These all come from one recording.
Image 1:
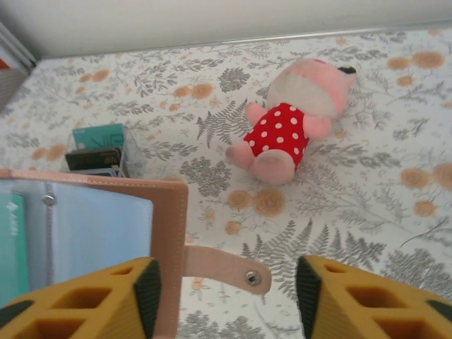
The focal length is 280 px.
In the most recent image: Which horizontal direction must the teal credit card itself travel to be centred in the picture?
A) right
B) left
A
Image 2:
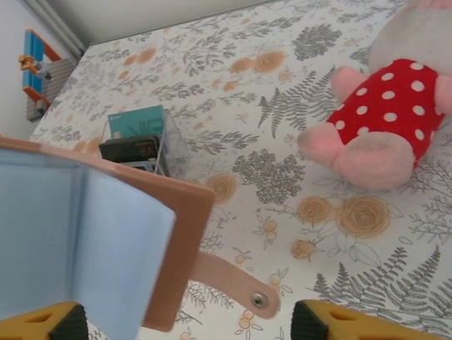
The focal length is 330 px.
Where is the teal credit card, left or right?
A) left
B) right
A
